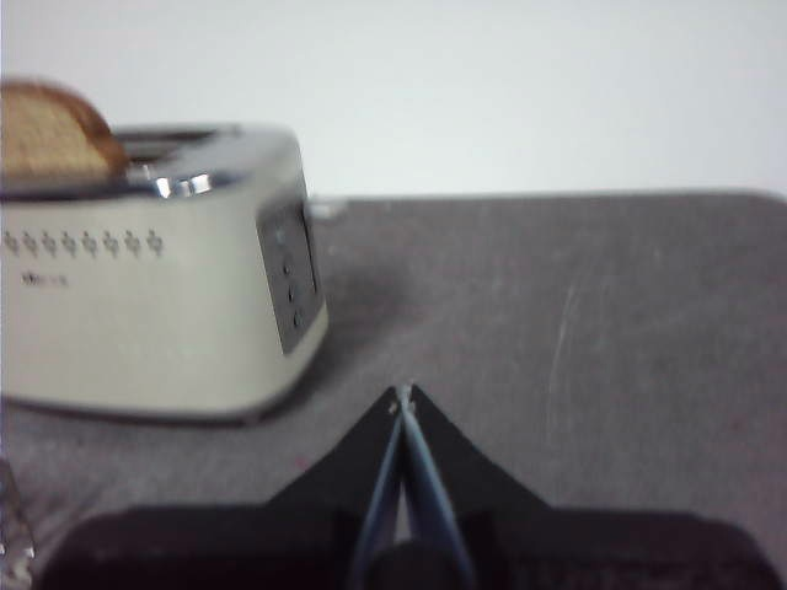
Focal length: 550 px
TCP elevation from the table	0.172 metres
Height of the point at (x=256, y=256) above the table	0.123 metres
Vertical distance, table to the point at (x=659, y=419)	0.000 metres
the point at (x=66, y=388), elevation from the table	0.038 metres
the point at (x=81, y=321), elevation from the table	0.094 metres
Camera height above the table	0.256 metres
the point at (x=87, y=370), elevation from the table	0.055 metres
